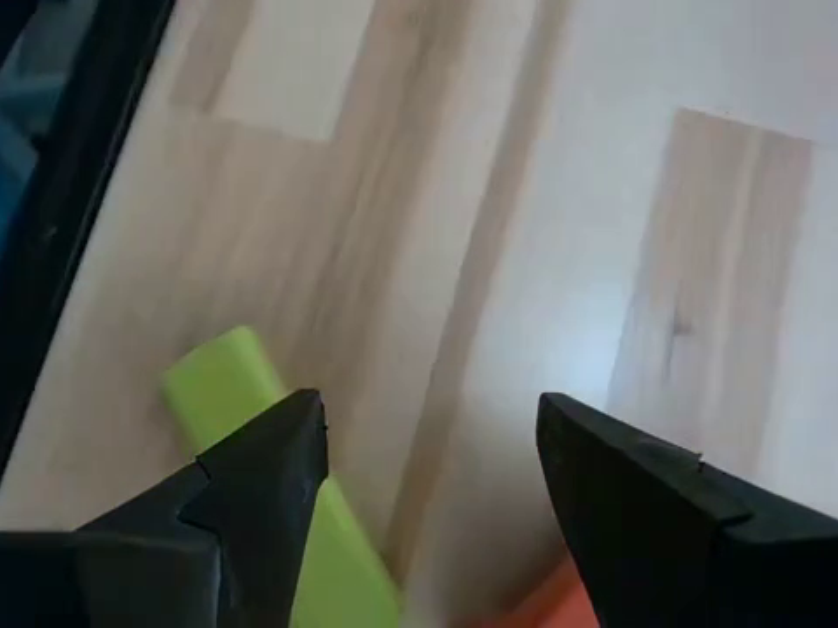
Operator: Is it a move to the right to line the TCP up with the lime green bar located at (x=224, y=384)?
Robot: No.
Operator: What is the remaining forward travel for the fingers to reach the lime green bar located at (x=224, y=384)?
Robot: 1.9 centimeters.
